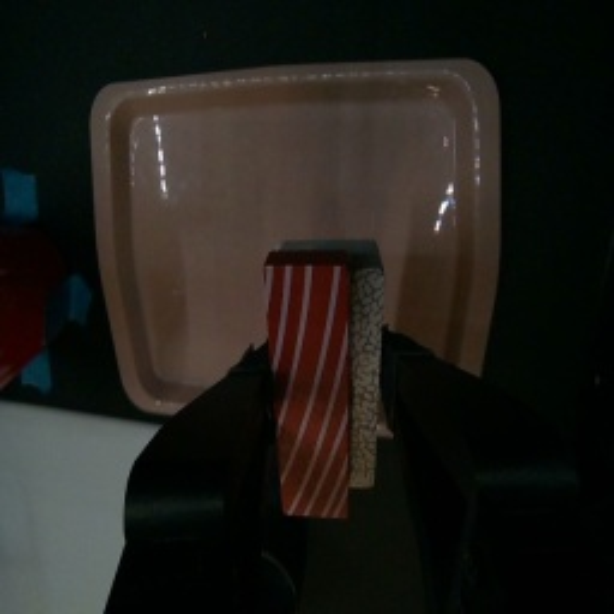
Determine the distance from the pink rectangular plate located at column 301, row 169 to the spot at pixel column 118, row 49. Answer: 13.5 cm.
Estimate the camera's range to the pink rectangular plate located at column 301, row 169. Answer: 23.7 cm.
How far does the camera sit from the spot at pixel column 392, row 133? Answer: 22.3 cm.
